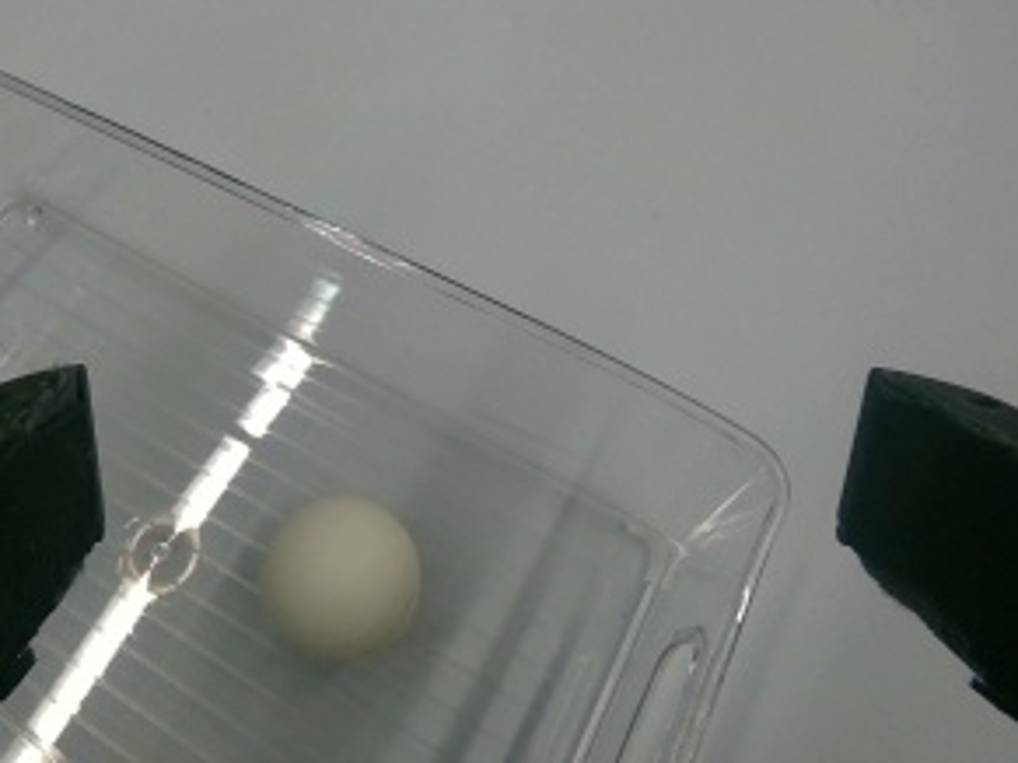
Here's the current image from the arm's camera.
In reality, the white ball at pixel column 344, row 572 is 4.0 cm wide.
